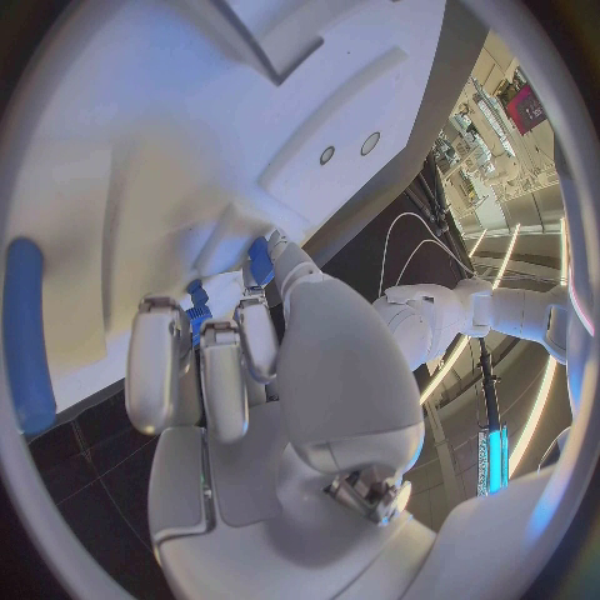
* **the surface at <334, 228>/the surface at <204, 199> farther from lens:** The surface at <334, 228>
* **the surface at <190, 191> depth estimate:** 6 cm
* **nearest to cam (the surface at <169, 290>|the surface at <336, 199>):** The surface at <169, 290>
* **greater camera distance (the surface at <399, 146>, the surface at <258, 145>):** The surface at <399, 146>
